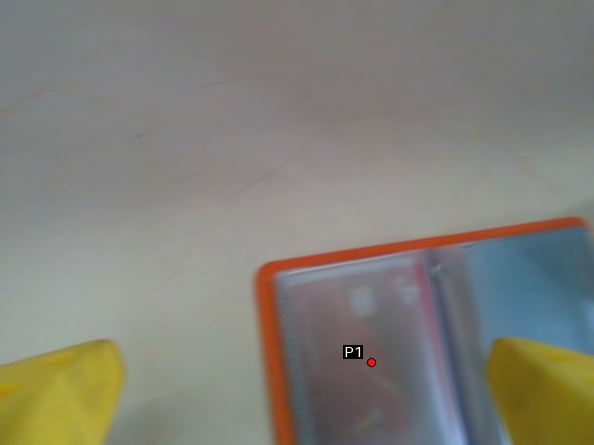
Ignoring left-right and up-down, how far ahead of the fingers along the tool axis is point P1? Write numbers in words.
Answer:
Three centimetres
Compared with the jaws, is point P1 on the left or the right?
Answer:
Right
